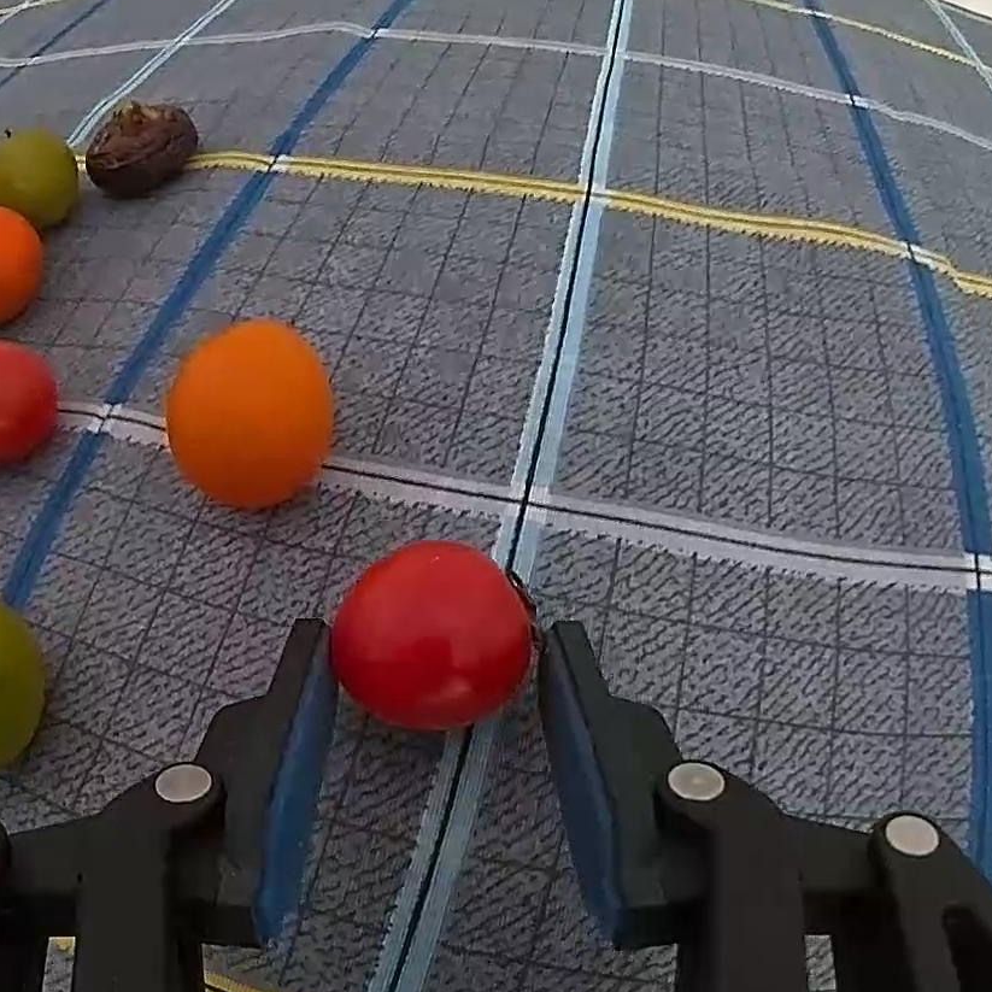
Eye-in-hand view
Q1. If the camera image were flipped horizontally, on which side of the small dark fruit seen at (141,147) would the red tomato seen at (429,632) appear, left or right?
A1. Left.

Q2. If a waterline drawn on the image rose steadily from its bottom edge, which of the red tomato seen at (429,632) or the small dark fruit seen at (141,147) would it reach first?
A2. The red tomato.

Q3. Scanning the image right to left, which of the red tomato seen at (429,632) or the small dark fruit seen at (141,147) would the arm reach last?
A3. The small dark fruit.

